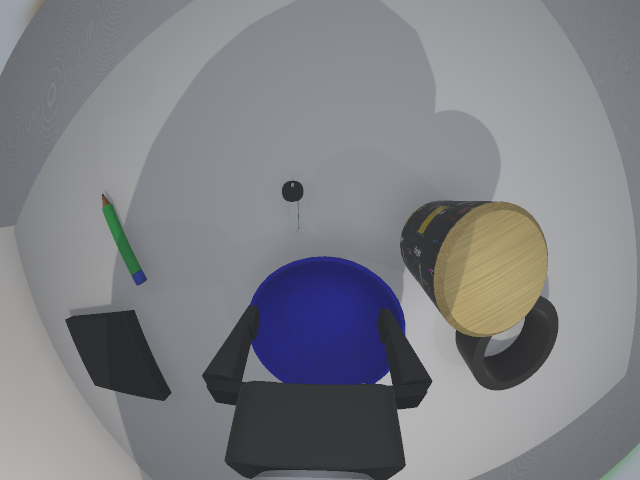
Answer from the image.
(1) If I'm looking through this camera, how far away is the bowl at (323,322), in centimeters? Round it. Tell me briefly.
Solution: The bowl at (323,322) appears at a camera distance of 24 cm.
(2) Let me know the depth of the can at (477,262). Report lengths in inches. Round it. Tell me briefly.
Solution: From the viewpoint of this photo, the can at (477,262) is 4 in away.
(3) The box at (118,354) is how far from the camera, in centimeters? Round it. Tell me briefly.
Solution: In this image, the depth of the box at (118,354) is roughly 27 cm.
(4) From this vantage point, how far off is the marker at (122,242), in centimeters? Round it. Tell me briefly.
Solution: Looking through the camera, the marker at (122,242) is about 25 cm away.
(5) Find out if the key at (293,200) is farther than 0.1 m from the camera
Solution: Yep.
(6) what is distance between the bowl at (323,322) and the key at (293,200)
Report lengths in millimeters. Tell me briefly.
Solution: Measured in 3D, the distance from the bowl at (323,322) to the key at (293,200) is 115 mm.
